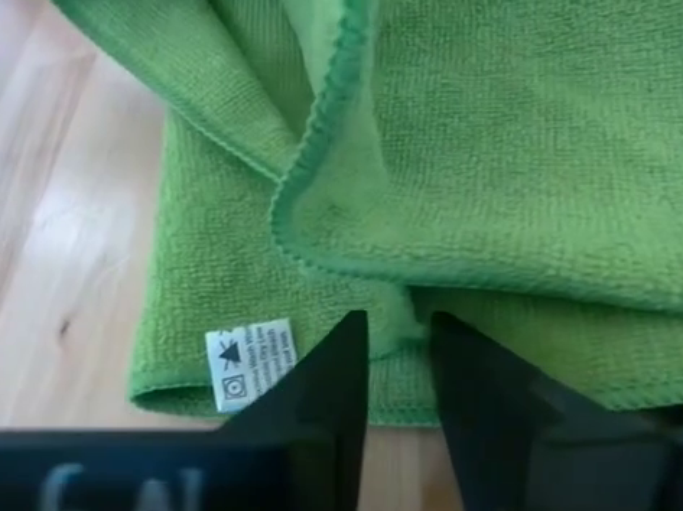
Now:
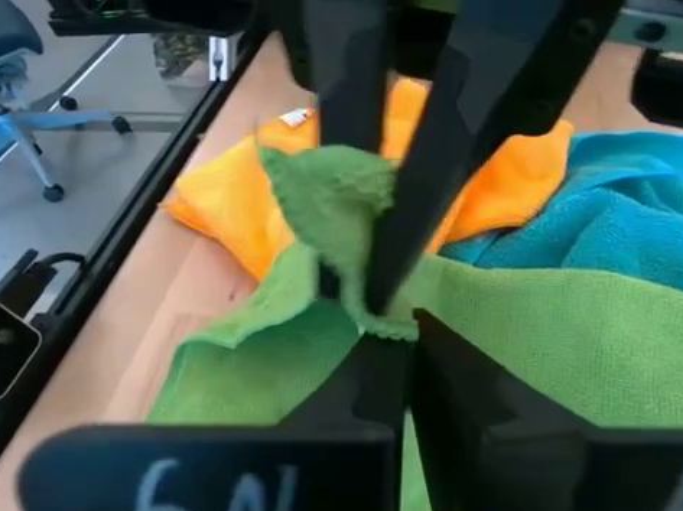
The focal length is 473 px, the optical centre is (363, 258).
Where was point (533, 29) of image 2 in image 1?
moved
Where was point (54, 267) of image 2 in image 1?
out of view
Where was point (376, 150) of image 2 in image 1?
moved
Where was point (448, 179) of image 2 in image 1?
moved
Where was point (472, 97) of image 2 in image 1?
moved
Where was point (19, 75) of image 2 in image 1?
out of view
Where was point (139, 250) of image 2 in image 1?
out of view
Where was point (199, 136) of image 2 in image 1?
out of view
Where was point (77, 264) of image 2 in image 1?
out of view
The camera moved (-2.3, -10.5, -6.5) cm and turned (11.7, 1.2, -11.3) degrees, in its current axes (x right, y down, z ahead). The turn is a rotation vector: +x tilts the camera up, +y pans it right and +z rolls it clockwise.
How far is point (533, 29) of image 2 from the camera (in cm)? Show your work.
In image 1: it moved, so can't triangulate
Depth ≈ 8.9 cm
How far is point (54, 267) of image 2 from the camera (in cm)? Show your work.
In image 1: out of view, so can't triangulate
Depth ≈ 29.9 cm
